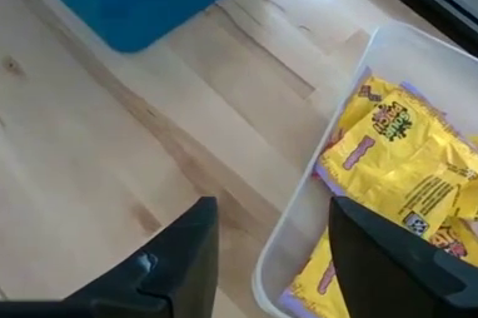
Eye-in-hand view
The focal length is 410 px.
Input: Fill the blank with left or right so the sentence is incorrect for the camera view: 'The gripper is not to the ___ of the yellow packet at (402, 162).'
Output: left
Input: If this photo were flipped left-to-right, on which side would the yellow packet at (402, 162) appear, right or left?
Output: left
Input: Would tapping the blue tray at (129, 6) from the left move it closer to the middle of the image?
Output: yes
